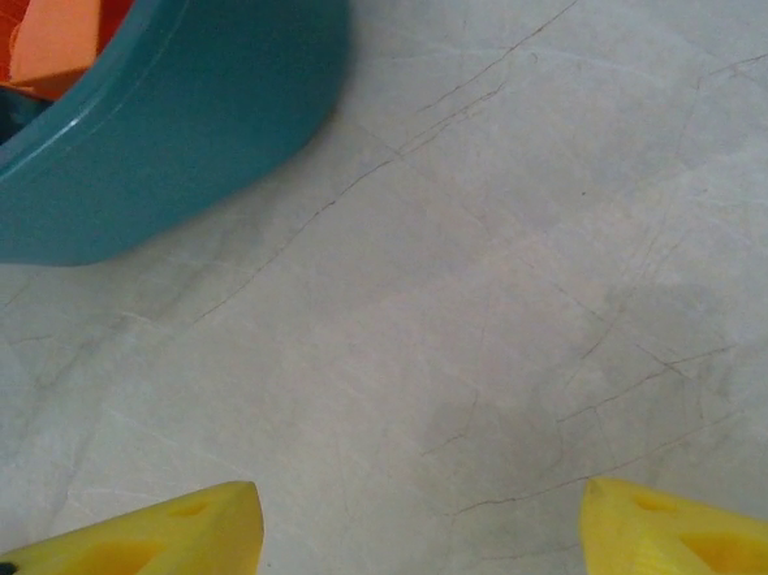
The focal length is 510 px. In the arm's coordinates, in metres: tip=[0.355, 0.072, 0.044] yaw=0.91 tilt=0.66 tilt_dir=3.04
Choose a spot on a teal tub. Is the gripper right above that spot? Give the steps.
Teal tub: at (206, 91)
Where the gripper would land: (470, 470)
Gap right in the image ~ -0.037 m
Gap up in the image ~ 0.080 m
Image right, in the arm's axes = (cos(yaw), sin(yaw)) = (cos(0.91), sin(0.91)) = (0.614, 0.790)
Image up, in the arm's axes = (-sin(yaw), cos(yaw)) = (-0.790, 0.614)
Move = gap right * image right + gap up * image up = -0.037 * (0.614, 0.790) + 0.080 * (-0.790, 0.614) = (-0.086, 0.020) m
Target = tip + move = (0.355, 0.072) + (-0.086, 0.020) = (0.269, 0.092) m
Length of the move = sqrt((-0.086)**2 + 0.020**2) = 0.088 m
Lined up (within 0.02 m)? 0.088 >= 0.02, so no
